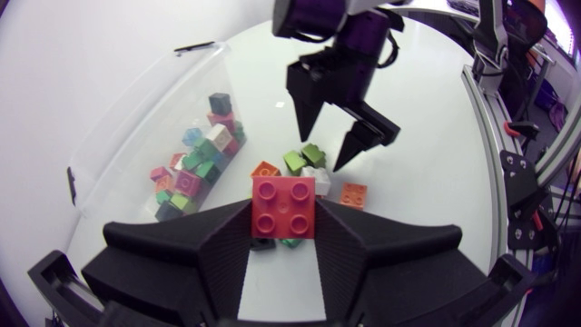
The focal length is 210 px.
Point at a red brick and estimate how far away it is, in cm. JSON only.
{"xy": [283, 204], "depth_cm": 10.2}
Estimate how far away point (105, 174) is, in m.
0.141
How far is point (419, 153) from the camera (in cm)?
27.3
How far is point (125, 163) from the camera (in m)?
0.159
